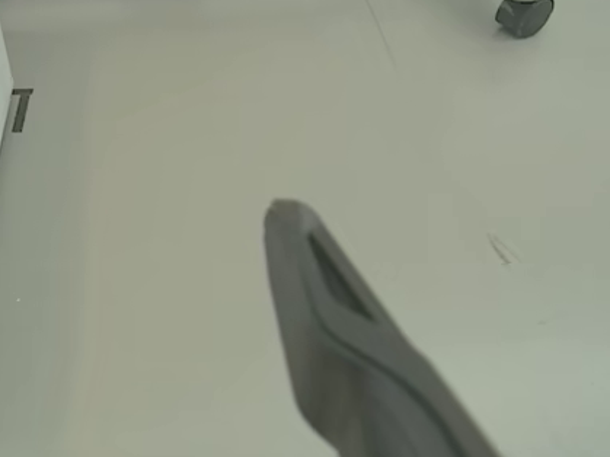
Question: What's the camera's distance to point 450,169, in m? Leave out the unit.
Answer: 0.746

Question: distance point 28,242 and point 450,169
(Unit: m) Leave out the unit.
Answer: 0.406

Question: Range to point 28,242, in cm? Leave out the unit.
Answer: 63.7

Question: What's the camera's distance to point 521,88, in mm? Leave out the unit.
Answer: 839

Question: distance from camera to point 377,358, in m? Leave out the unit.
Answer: 0.091

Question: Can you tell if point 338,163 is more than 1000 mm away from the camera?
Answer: no

